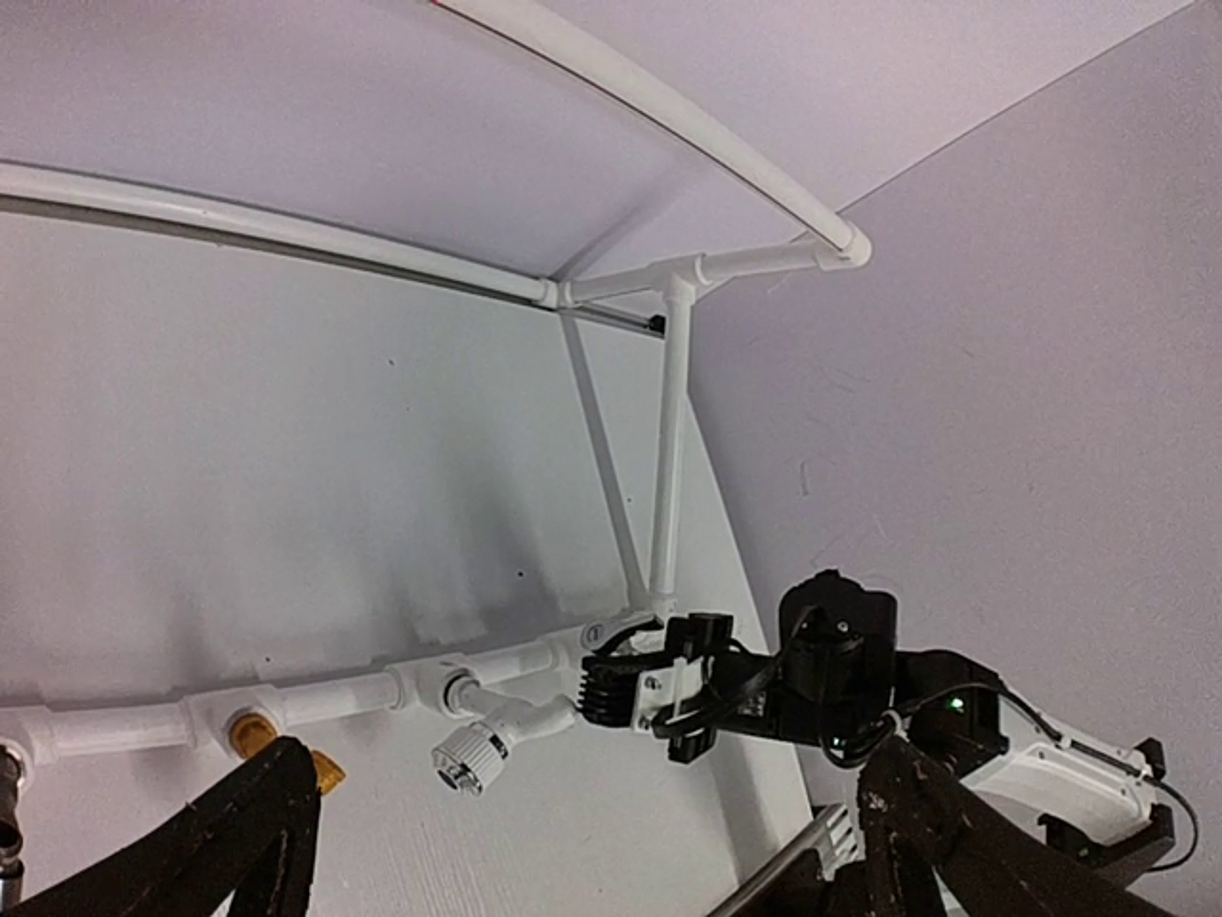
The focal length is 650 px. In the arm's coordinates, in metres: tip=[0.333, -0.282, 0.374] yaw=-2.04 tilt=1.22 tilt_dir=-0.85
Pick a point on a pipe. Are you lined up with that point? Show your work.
Pipe: at (527, 23)
Spot straight below the gripper: (171, 775)
Error right in the image ≈ -0.031 m, ignoring height (the point only appears right of the landing spot because of the viewpoint)
Error up in the image ≈ 0.284 m
Image right, in the arm's axes = (cos(yaw), sin(yaw)) = (cos(-2.04), sin(-2.04)) = (-0.452, -0.892)
Image up, in the arm's axes = (-sin(yaw), cos(yaw)) = (0.892, -0.452)
Move = error right × image right + error up × image up = -0.031 × (-0.452, -0.892) + 0.284 × (0.892, -0.452) = (0.267, -0.101) m
Target = tip + move = (0.333, -0.282) + (0.267, -0.101) = (0.600, -0.383) m
Distance to move = √(0.267² + (-0.101)²) = 0.285 m
Lined up (within 0.02 m)? 0.285 ≥ 0.02, so no
